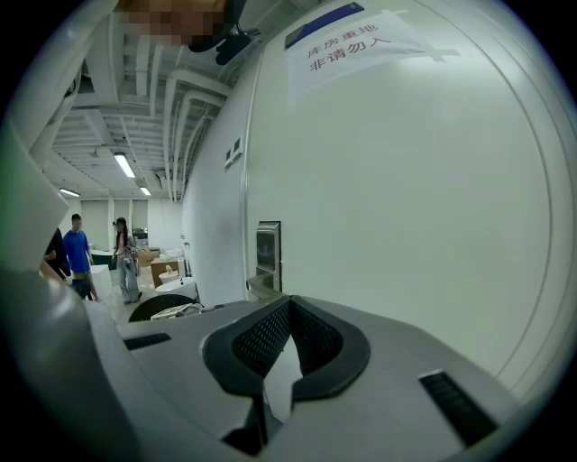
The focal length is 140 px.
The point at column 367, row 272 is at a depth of 164mm.
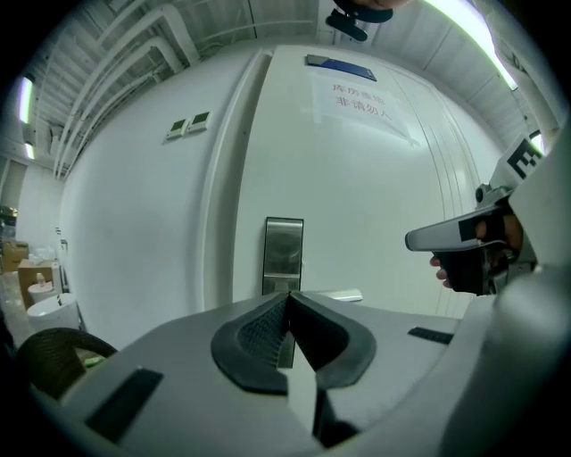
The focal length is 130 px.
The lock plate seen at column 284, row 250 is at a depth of 241mm.
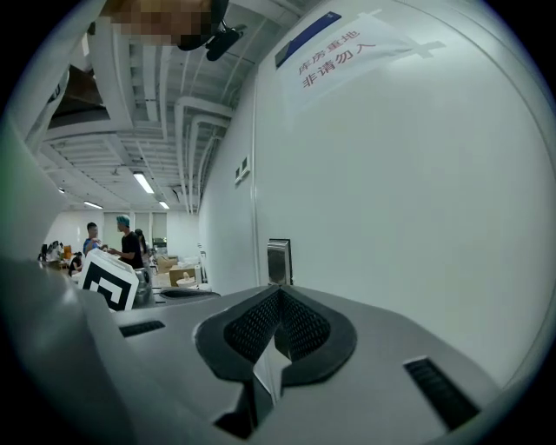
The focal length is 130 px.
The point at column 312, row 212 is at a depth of 225mm.
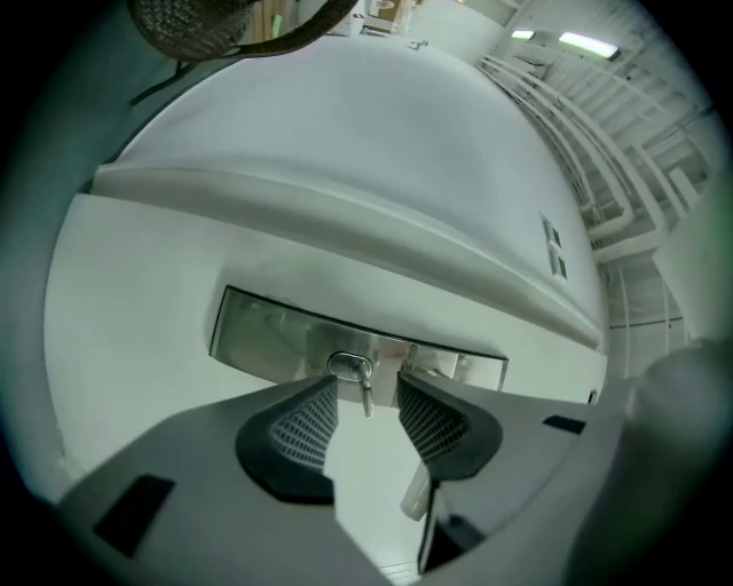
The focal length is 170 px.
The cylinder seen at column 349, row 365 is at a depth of 139mm.
